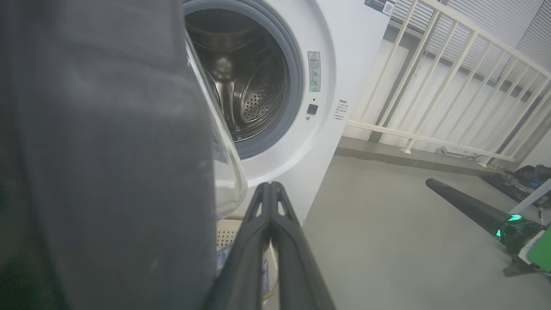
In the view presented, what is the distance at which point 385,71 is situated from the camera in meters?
1.291

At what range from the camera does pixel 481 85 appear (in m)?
1.362

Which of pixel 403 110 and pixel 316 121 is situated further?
pixel 403 110

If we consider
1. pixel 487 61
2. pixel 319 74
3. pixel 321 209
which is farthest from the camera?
pixel 487 61

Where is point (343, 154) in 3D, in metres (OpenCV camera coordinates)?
(0.472, 0.043, 1.469)

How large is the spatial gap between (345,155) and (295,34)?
3.913ft

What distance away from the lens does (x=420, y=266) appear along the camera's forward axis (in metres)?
0.738

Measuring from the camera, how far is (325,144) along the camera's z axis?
528 millimetres

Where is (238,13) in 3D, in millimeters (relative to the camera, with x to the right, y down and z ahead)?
(-65, -240, 375)

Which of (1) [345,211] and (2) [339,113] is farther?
(1) [345,211]

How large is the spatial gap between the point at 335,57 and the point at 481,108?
1.712m

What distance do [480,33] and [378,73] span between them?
1.933 ft

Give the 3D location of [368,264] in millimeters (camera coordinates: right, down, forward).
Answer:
(311, 385, 700)

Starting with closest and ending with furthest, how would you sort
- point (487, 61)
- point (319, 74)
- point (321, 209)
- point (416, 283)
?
point (319, 74) < point (416, 283) < point (321, 209) < point (487, 61)

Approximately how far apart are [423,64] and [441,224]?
0.907 metres

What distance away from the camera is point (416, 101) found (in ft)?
4.509

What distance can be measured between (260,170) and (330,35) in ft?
1.119

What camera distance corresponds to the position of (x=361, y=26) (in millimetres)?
404

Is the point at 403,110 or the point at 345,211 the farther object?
the point at 403,110

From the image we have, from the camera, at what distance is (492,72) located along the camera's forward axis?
4.335 feet

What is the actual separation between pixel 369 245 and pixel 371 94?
955 millimetres

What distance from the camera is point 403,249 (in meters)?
0.799

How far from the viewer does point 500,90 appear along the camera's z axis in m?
1.411
